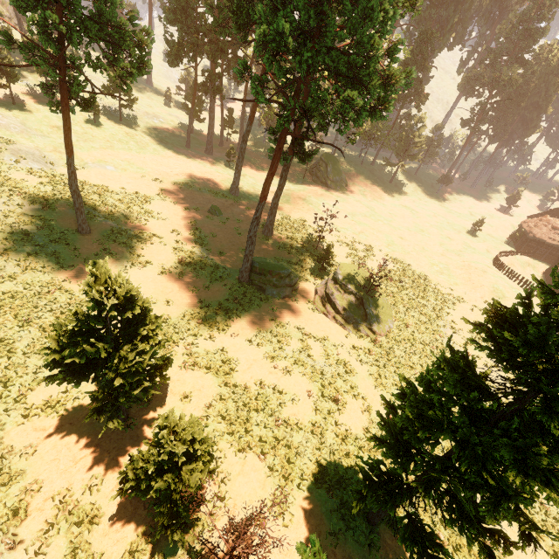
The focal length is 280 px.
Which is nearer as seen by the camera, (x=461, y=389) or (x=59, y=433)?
(x=461, y=389)

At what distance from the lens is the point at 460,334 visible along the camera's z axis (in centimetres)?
2761

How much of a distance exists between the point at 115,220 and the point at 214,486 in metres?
23.5

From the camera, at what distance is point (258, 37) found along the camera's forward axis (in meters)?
12.7

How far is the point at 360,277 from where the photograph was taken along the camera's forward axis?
26297mm

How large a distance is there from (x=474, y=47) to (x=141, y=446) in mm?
96547

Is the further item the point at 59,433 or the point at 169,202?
the point at 169,202

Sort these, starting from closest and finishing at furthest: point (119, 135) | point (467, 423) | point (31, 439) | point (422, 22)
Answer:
point (467, 423), point (31, 439), point (119, 135), point (422, 22)

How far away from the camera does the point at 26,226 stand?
835 inches

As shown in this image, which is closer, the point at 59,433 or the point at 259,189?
the point at 59,433

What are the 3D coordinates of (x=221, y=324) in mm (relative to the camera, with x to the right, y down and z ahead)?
(-4335, 3357, 20859)

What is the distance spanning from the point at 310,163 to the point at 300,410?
5246 cm

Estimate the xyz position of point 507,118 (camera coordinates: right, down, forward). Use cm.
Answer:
(4975, -3510, 6088)

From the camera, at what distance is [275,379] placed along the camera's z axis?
18.1m

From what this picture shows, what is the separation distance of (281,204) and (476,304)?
2813cm

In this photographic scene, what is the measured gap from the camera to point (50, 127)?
3300 cm

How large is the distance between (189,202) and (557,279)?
3348 centimetres

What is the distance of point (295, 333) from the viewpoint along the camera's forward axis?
883 inches

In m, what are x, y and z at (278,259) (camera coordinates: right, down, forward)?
(-0.14, -2.13, 30.27)

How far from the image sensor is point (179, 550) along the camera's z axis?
33.8 ft

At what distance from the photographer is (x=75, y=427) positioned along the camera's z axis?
1320 centimetres

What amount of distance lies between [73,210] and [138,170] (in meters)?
13.0

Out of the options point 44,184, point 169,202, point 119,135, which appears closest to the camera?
point 44,184
